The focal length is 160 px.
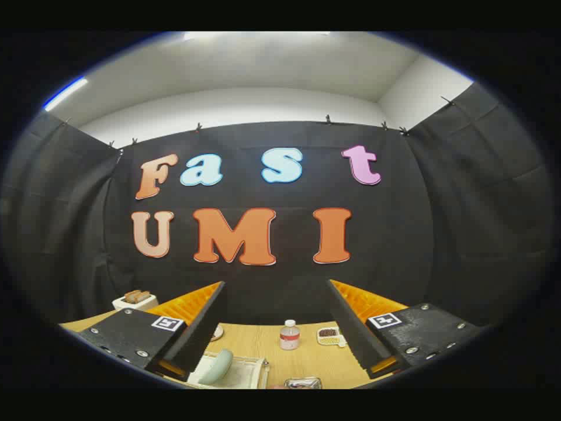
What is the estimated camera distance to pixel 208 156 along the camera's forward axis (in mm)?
675

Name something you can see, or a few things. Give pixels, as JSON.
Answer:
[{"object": "white dish rack", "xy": [241, 374]}, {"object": "wooden table", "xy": [311, 362]}]

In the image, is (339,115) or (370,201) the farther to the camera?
(339,115)

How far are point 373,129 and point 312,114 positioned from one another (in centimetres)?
61.8

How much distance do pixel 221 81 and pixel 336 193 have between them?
1400mm

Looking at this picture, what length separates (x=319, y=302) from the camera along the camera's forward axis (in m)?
0.62

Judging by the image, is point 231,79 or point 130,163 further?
point 231,79

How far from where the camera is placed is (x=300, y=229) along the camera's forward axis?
2.130 ft

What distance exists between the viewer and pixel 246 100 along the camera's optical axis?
3.700ft

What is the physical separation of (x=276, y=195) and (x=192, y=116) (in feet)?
3.42

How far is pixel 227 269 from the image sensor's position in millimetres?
612

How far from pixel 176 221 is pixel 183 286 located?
0.987 feet

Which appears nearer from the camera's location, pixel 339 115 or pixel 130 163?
pixel 130 163

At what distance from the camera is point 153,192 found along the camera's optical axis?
0.63 m

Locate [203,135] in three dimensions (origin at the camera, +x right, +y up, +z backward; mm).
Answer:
(-382, 378, -693)

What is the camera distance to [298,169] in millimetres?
685

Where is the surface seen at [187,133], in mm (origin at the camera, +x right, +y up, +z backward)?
(-487, 416, -694)

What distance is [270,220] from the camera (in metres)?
0.65
